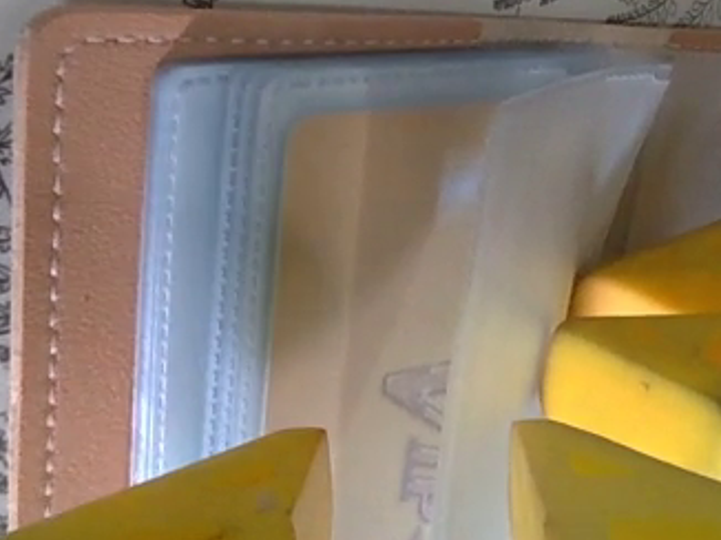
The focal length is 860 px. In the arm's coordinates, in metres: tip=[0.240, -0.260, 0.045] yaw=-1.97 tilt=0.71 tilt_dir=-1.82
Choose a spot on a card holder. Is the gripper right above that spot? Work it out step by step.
Card holder: pixel (91, 262)
Going straight down, the gripper lands at: (302, 373)
Error right in the image ≈ -0.023 m
Error up in the image ≈ 0.023 m
Image right, in the arm's axes = (cos(yaw), sin(yaw)) = (cos(-1.97), sin(-1.97)) = (-0.389, -0.921)
Image up, in the arm's axes = (-sin(yaw), cos(yaw)) = (0.921, -0.389)
Move = error right × image right + error up × image up = -0.023 × (-0.389, -0.921) + 0.023 × (0.921, -0.389) = (0.030, 0.012) m
New position = tip + move = (0.240, -0.260) + (0.030, 0.012) = (0.270, -0.248) m
Distance to move = √(0.030² + 0.012²) = 0.032 m
Lined up (within 0.02 m)? 0.032 ≥ 0.02, so no
